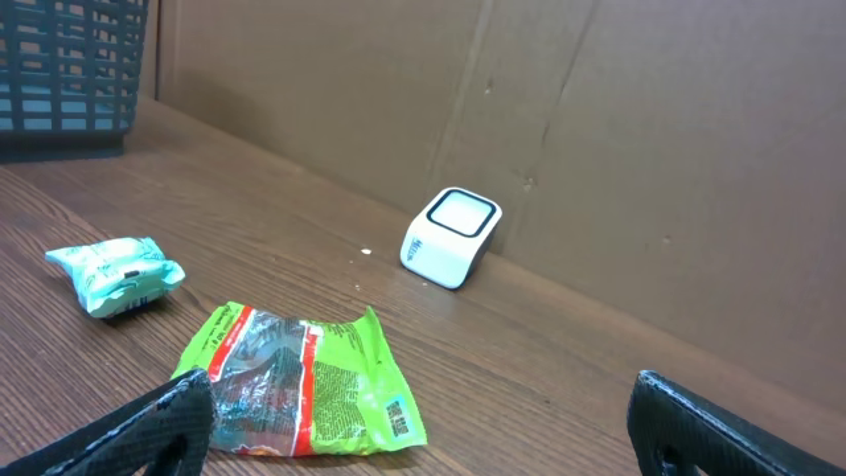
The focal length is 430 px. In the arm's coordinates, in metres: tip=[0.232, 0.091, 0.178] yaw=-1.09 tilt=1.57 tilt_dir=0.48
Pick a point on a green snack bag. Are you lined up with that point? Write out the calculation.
Green snack bag: pixel (309, 388)
Where the gripper would land if lowered vertically: below the image
Error right in the image ≈ -0.035 m
Error up in the image ≈ 0.149 m
Image right, in the arm's axes = (cos(yaw), sin(yaw)) = (cos(-1.09), sin(-1.09)) = (0.462, -0.887)
Image up, in the arm's axes = (-sin(yaw), cos(yaw)) = (0.887, 0.462)
Move = error right × image right + error up × image up = -0.035 × (0.462, -0.887) + 0.149 × (0.887, 0.462) = (0.116, 0.100) m
Target = tip + move = (0.232, 0.091) + (0.116, 0.100) = (0.348, 0.191) m
Distance to move = √(0.116² + 0.100²) = 0.153 m
Lined up (within 0.02 m)? 0.153 ≥ 0.02, so no
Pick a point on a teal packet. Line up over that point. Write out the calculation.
Teal packet: pixel (122, 271)
Where the gripper would land if lowered vertically: below the image
Error right in the image ≈ -0.198 m
Error up in the image ≈ 0.211 m
Image right, in the arm's axes = (cos(yaw), sin(yaw)) = (cos(-1.09), sin(-1.09)) = (0.462, -0.887)
Image up, in the arm's axes = (-sin(yaw), cos(yaw)) = (0.887, 0.462)
Move = error right × image right + error up × image up = -0.198 × (0.462, -0.887) + 0.211 × (0.887, 0.462) = (0.096, 0.273) m
Target = tip + move = (0.232, 0.091) + (0.096, 0.273) = (0.328, 0.364) m
Distance to move = √(0.096² + 0.273²) = 0.289 m
Lined up before moving (within 0.02 m)? 0.289 ≥ 0.02, so no
